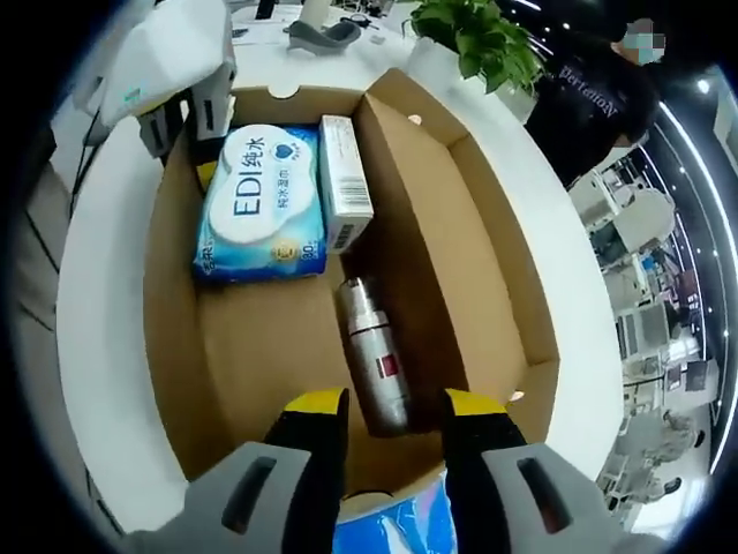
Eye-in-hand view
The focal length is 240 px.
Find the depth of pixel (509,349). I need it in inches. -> about 7.7 inches
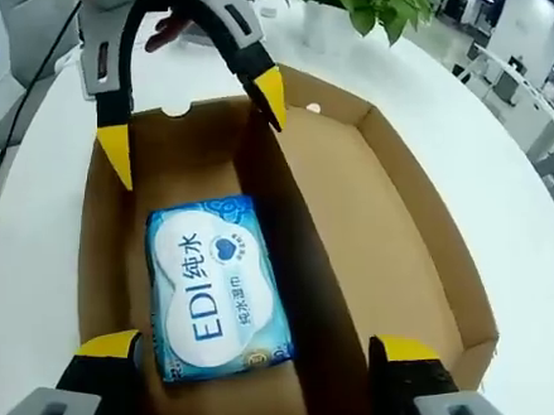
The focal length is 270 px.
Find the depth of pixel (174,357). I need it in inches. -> about 5.5 inches
